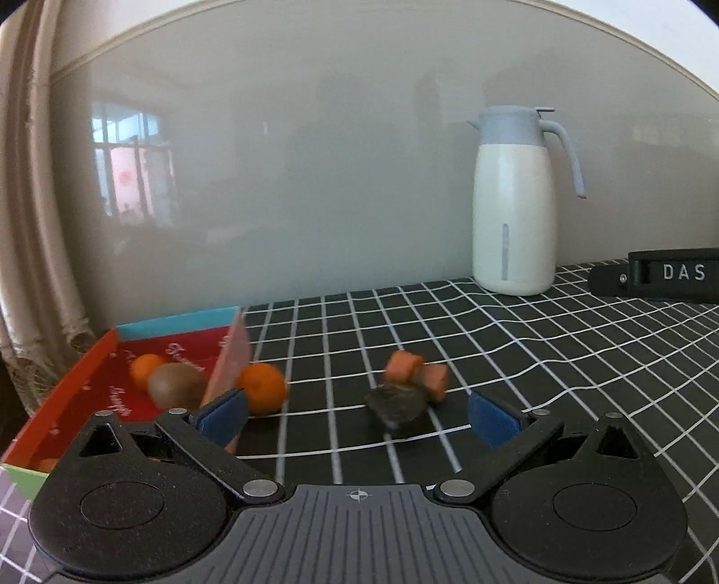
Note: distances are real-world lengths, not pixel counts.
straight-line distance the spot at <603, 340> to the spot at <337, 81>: 510 mm.
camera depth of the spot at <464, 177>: 497 mm.
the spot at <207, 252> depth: 505 mm.
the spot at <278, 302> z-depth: 509 mm.
